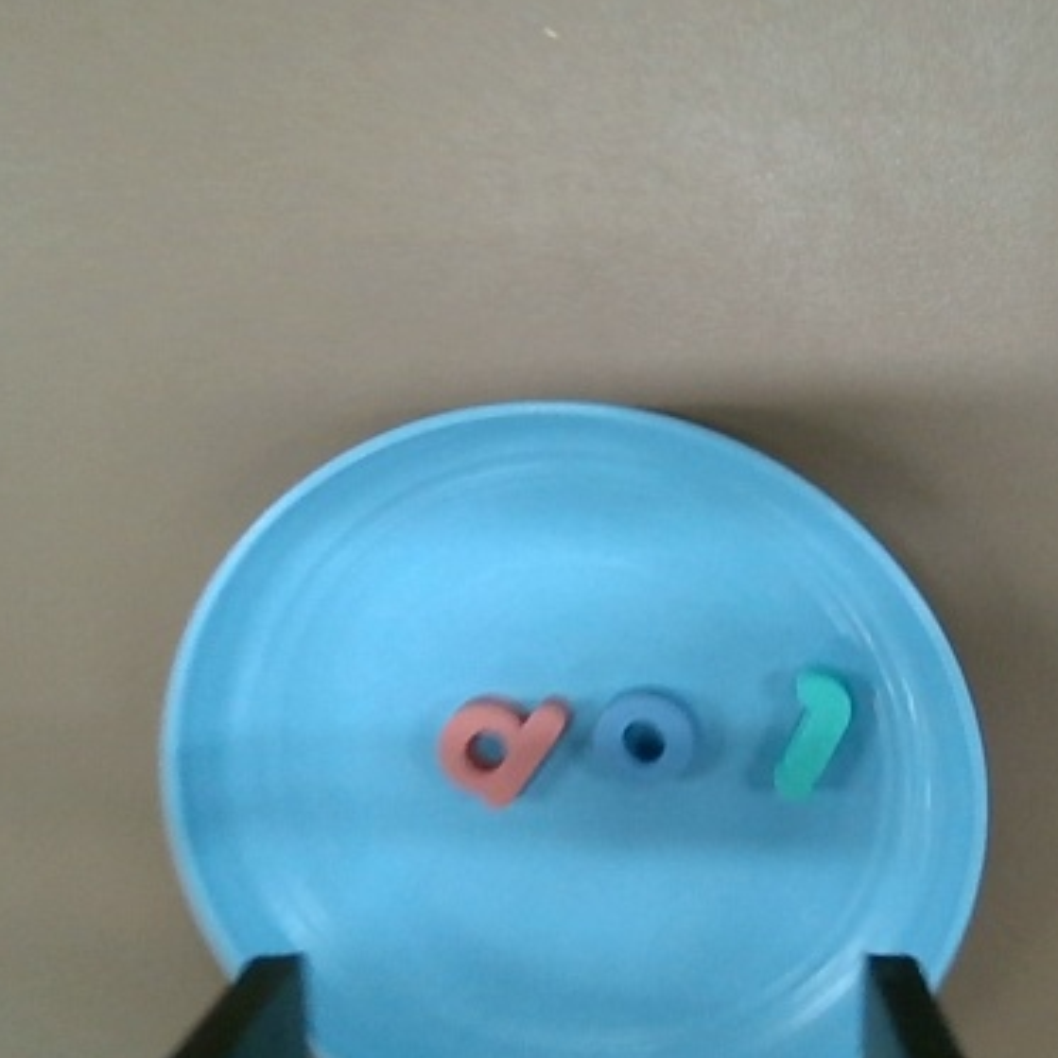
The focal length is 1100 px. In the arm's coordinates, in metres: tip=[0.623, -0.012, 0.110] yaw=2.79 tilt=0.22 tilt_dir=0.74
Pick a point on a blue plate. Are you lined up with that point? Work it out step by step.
Blue plate: pixel (605, 968)
Spot straight below the gripper: (656, 709)
Gap right in the image ≈ -0.016 m
Gap up in the image ≈ -0.074 m
Image right, in the arm's axes = (cos(yaw), sin(yaw)) = (cos(2.79), sin(2.79)) = (-0.939, 0.344)
Image up, in the arm's axes = (-sin(yaw), cos(yaw)) = (-0.344, -0.939)
Move = gap right · image right + gap up · image up = -0.016 · (-0.939, 0.344) + (-0.074) · (-0.344, -0.939) = (0.040, 0.064) m
Target = tip + move = (0.623, -0.012) + (0.040, 0.064) = (0.663, 0.052) m
Distance to move = √(0.040² + 0.064²) = 0.075 m
Lined up (within 0.02 m)? 0.075 ≥ 0.02, so no
